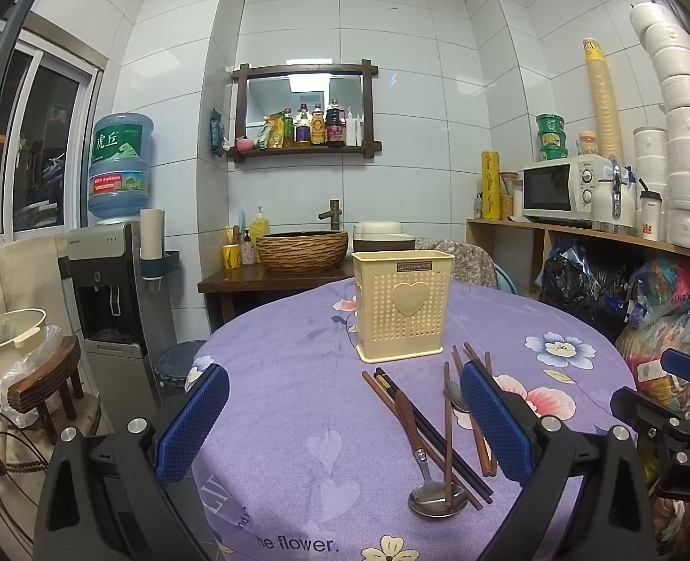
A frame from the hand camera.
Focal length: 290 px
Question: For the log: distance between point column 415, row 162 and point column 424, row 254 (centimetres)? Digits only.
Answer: 114.8

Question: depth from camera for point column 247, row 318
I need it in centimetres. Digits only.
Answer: 58.9

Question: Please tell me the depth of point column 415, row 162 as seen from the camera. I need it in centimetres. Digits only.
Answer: 140.9

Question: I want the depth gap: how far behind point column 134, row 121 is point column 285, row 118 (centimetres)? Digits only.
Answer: 52.2

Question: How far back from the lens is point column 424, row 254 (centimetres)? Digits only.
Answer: 45.1

